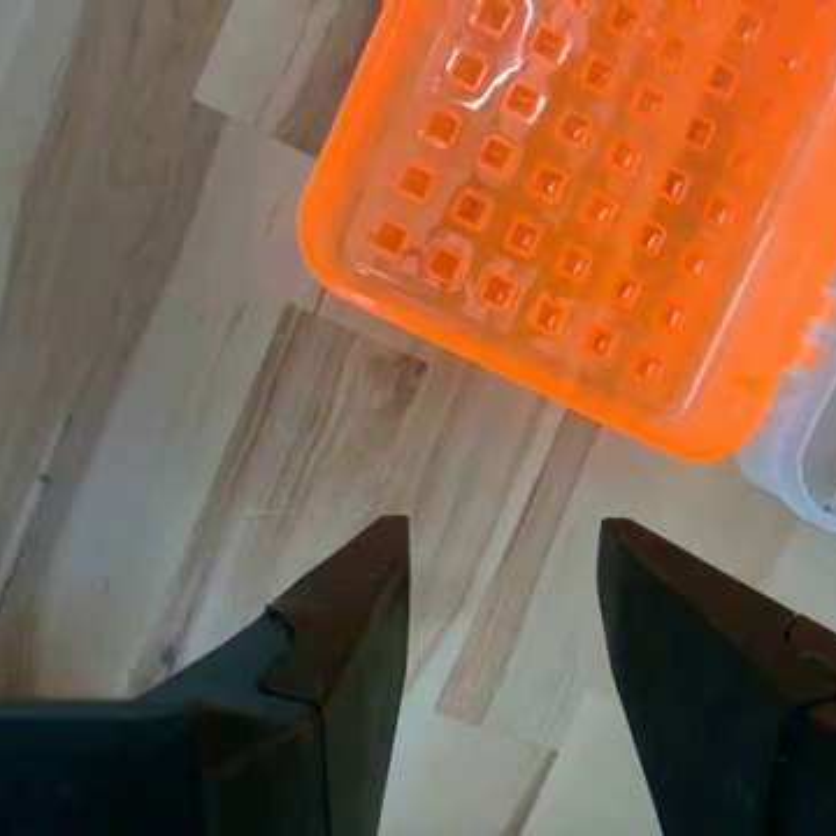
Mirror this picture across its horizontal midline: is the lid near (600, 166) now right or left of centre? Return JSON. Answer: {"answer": "right"}
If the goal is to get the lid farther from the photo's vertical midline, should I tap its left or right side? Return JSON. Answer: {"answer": "left"}
